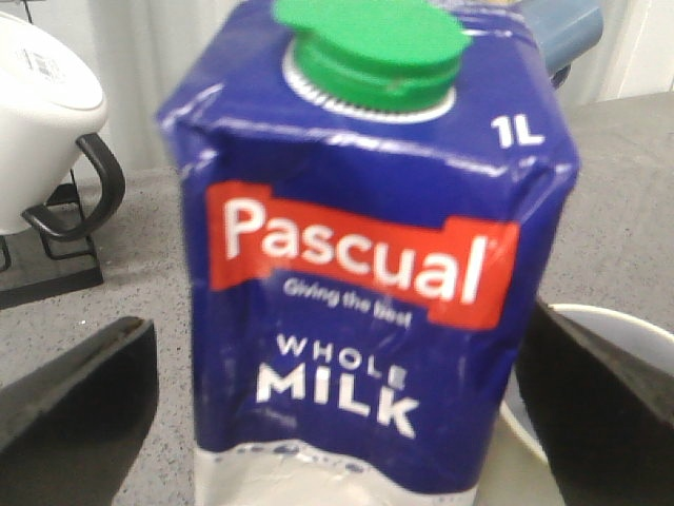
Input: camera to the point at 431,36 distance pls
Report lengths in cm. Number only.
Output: 7.5
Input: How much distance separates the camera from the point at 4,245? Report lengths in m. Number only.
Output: 0.364
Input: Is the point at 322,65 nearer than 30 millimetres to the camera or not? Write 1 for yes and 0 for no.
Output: 0
